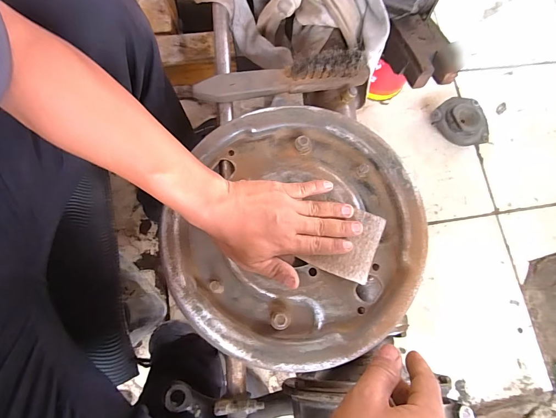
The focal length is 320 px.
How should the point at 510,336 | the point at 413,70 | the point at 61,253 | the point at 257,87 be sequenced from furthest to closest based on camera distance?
the point at 510,336, the point at 413,70, the point at 61,253, the point at 257,87

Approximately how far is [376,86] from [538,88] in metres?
0.45

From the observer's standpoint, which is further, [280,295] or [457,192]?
[457,192]

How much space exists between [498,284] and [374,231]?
550 millimetres

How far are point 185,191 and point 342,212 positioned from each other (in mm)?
176

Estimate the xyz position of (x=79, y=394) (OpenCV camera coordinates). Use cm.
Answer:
(-18.5, 17.3, 29.7)

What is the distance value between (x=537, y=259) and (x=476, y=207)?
0.574 feet

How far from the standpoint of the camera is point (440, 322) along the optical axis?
2.267 ft

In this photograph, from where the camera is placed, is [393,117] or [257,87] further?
[393,117]

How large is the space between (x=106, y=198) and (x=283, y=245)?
1.131 ft

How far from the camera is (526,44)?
857mm

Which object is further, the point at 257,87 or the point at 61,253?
the point at 61,253

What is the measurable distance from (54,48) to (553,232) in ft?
3.23

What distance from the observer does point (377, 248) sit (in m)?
0.37

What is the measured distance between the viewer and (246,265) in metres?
0.34

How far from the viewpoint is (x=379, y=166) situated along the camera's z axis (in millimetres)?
378

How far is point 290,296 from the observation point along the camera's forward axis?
0.36 m

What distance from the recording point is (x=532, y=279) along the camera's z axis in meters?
0.73

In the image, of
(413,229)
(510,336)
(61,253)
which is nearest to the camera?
(413,229)

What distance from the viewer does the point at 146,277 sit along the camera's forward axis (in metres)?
0.68

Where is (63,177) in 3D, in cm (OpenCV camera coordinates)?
(-24.3, -3.5, 35.9)

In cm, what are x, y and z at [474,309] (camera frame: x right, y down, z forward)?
(43.8, 22.3, 70.7)

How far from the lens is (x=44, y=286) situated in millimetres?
364
